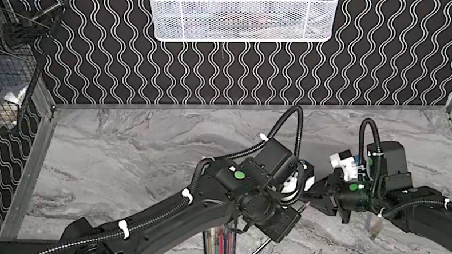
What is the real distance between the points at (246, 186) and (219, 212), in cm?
5.5
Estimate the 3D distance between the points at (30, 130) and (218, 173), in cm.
80.7
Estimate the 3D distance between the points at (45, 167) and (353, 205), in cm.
76.4
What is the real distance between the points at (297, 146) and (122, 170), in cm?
52.4
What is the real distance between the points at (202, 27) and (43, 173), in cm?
55.3
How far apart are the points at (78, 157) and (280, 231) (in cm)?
63.3
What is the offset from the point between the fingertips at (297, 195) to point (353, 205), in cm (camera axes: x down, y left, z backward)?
0.9, -9.0, 8.7
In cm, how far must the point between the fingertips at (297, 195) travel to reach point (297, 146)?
17.0
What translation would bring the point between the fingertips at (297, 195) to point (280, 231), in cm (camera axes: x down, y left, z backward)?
4.6, 5.4, 15.5
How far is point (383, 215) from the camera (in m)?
0.719
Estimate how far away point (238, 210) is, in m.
0.604
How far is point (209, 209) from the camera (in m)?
0.556
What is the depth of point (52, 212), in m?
1.014
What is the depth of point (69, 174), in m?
1.089
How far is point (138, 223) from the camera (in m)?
0.509
